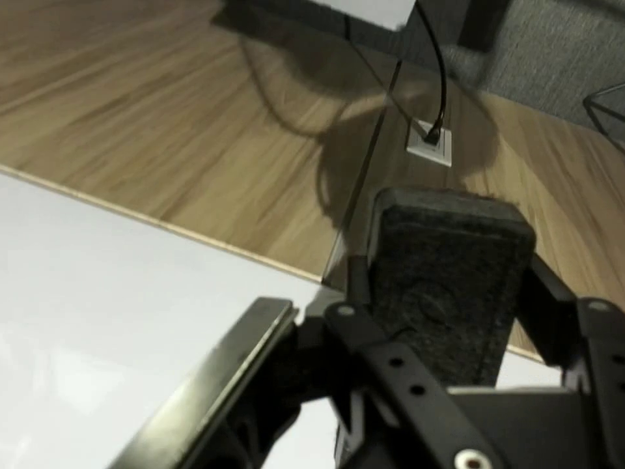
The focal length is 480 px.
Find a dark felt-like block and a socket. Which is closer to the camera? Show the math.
Dark felt-like block: at (449, 247), depth ≈ 14.3 cm
Socket: at (430, 144), depth ≈ 84.9 cm
Depths: 14.3 < 84.9
Closer: dark felt-like block
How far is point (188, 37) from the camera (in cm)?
85.6
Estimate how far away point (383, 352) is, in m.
0.10
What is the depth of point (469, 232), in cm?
14.3
